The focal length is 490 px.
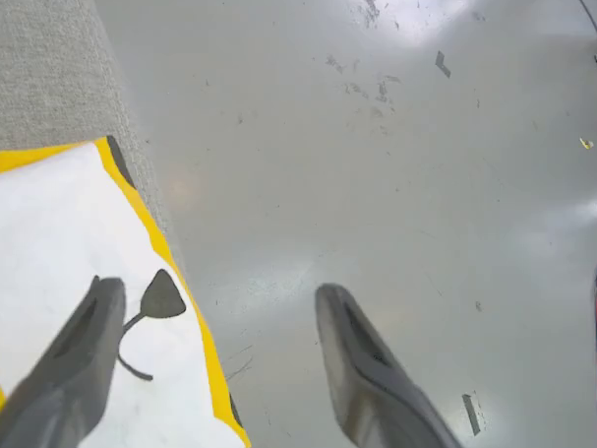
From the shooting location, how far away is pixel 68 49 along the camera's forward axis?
0.202 metres

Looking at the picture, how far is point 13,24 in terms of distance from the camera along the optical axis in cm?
17.8

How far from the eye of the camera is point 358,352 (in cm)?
8.8

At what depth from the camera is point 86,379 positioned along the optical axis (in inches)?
2.98

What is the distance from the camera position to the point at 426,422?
0.075 m

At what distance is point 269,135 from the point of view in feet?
2.490

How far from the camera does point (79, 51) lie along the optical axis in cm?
21.0

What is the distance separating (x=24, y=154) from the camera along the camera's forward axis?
17.1 cm

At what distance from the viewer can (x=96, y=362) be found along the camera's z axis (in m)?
0.079
